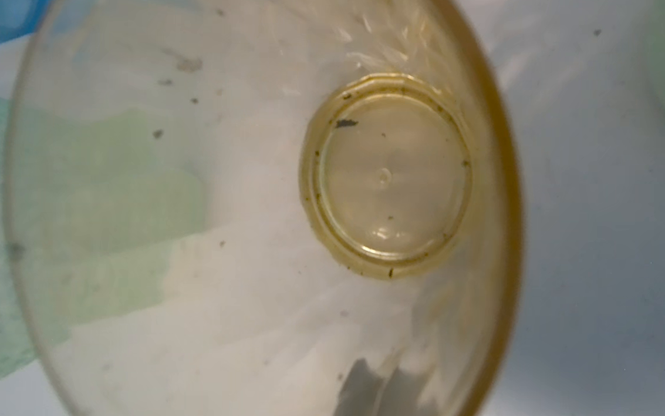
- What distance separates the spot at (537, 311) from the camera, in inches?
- 4.2 inches
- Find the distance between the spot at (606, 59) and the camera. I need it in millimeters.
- 91 millimeters
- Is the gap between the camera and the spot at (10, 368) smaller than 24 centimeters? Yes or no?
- Yes
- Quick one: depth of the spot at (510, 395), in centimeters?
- 11.3 centimeters
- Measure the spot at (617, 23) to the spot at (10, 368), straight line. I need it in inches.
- 6.6 inches
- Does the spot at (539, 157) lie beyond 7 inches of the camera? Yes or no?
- No
